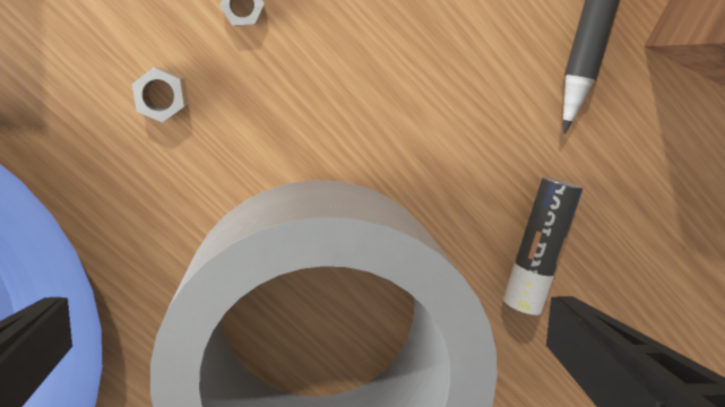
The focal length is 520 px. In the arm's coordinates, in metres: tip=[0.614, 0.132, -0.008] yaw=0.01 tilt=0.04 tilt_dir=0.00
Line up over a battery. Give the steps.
Battery: pixel (542, 244)
Going straight down, the gripper lands at: (306, 262)
Error right in the image ≈ 0.086 m
Error up in the image ≈ -0.009 m, after correcting for the viewing angle (in raw pixels, the point is above the landing spot)
Image right, in the arm's axes = (cos(yaw), sin(yaw)) = (cos(0.01), sin(0.01)) = (1.000, 0.010)
Image up, in the arm's axes = (-sin(yaw), cos(yaw)) = (-0.010, 1.000)
Move = error right × image right + error up × image up = 0.086 × (1.000, 0.010) + (-0.009) × (-0.010, 1.000) = (0.086, -0.008) m
Target = tip + move = (0.614, 0.132) + (0.086, -0.008) = (0.700, 0.124) m
Distance to move = √(0.086² + (-0.008)²) = 0.086 m
Lined up to begin with (within 0.02 m)? 0.086 ≥ 0.02, so no
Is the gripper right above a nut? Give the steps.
Nut: pixel (144, 96)
Going straight down, the gripper lands at: (306, 262)
Error right in the image ≈ -0.055 m
Error up in the image ≈ 0.045 m
Image right, in the arm's axes = (cos(yaw), sin(yaw)) = (cos(0.01), sin(0.01)) = (1.000, 0.010)
Image up, in the arm's axes = (-sin(yaw), cos(yaw)) = (-0.010, 1.000)
Move = error right × image right + error up × image up = -0.055 × (1.000, 0.010) + 0.045 × (-0.010, 1.000) = (-0.055, 0.044) m
Target = tip + move = (0.614, 0.132) + (-0.055, 0.044) = (0.559, 0.176) m
Distance to move = √((-0.055)² + 0.044²) = 0.070 m
Lined up (within 0.02 m)? 0.070 ≥ 0.02, so no
